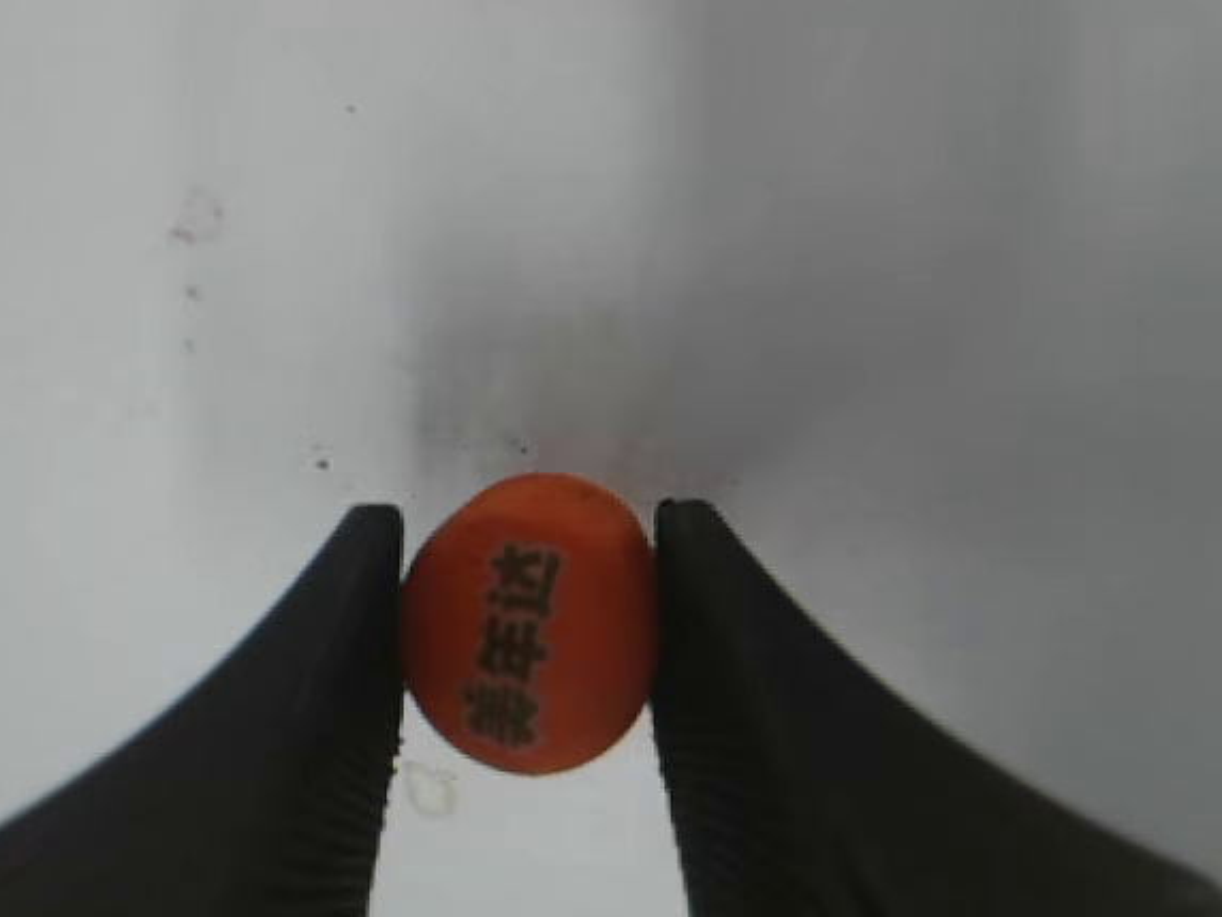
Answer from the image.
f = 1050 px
(1) To grasp the orange cap, what opening width is needed?
Solution: 26 millimeters
(2) Looking at this photo, what's the depth of the orange cap?
Solution: 104 millimeters
